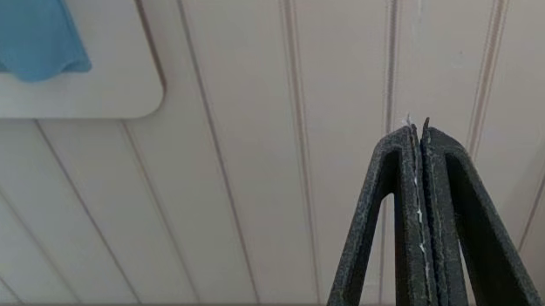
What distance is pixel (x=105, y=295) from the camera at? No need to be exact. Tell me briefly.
1.15 meters or so.

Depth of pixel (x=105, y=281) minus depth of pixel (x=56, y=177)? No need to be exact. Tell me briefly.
Looks like 0.20 meters.

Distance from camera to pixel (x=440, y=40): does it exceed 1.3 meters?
No.

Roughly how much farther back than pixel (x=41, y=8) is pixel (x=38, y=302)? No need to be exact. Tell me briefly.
0.55 meters.

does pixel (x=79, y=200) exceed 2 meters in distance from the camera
No.

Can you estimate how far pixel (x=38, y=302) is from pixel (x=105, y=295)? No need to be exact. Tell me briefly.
approx 0.14 meters

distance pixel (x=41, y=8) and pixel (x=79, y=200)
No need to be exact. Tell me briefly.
0.37 meters or so.

